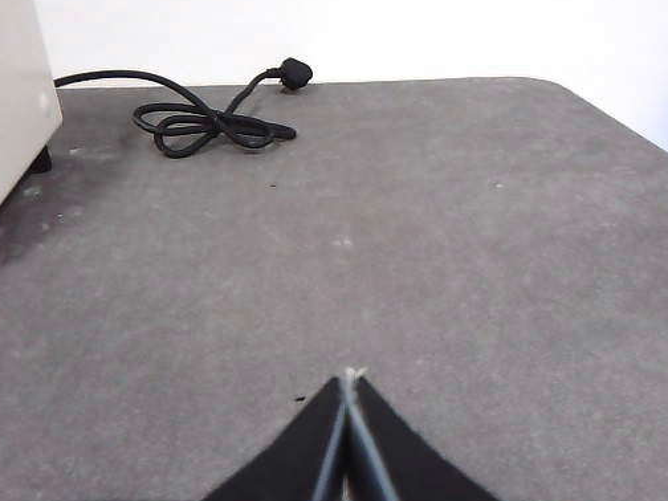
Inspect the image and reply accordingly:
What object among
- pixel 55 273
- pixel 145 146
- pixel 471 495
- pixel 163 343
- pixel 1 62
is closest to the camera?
pixel 471 495

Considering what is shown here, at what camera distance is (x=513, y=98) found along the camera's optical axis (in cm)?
70.9

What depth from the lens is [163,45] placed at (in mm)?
698

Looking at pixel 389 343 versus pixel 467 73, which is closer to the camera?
pixel 389 343

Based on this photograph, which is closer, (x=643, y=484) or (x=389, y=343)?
(x=643, y=484)

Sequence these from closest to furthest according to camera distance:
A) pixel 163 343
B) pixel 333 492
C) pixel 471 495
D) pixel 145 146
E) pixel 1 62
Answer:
pixel 471 495, pixel 333 492, pixel 163 343, pixel 1 62, pixel 145 146

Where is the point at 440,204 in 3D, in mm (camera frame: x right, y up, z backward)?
(84, 36, -469)

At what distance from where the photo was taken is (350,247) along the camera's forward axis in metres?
0.411

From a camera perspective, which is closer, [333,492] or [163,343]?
[333,492]

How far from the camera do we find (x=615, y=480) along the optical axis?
0.252 m

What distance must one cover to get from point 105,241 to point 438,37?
49.9 cm

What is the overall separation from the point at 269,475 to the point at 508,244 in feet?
1.184

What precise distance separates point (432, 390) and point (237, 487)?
0.227 meters

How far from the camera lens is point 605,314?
1.151ft

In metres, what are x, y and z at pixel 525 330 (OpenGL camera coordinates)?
(0.109, -0.046, -0.337)

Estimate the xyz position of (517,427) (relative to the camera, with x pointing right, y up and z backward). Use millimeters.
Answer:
(86, -83, -277)

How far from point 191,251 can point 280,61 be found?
395 millimetres

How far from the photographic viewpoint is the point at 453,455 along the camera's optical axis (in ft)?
0.861

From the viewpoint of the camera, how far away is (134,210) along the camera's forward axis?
0.451 metres

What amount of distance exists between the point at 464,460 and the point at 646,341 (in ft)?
0.470

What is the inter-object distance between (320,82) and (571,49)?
0.322 metres

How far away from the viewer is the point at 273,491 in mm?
80

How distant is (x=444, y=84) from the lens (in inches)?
29.82
